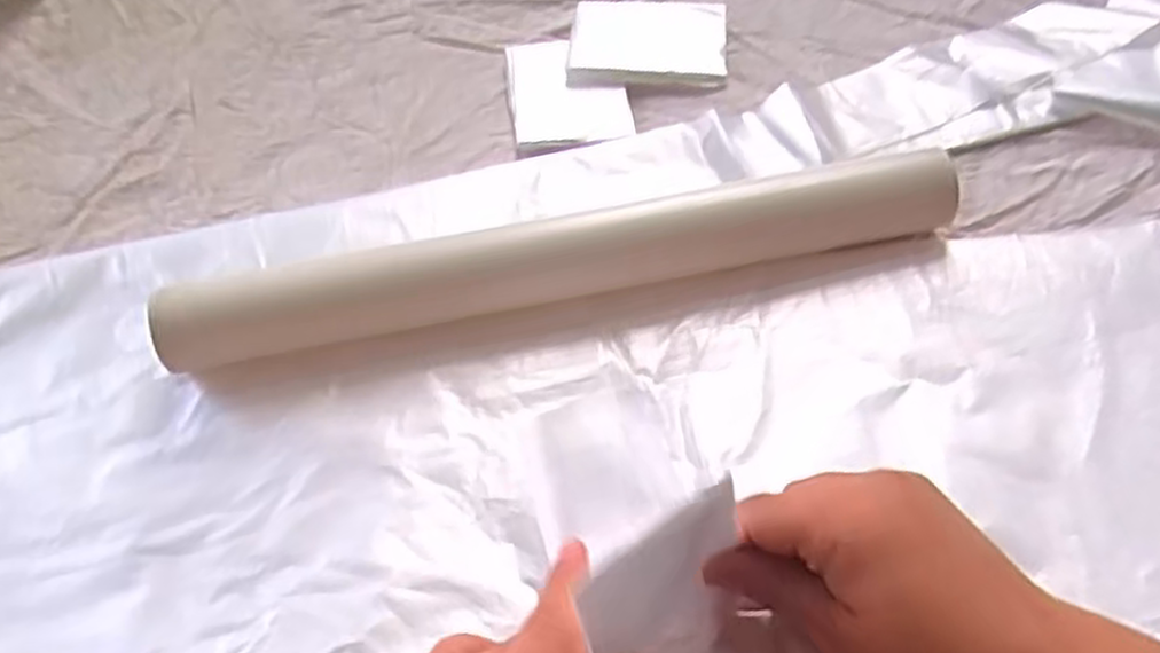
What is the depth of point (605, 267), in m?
0.40
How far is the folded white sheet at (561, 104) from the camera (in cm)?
50.9
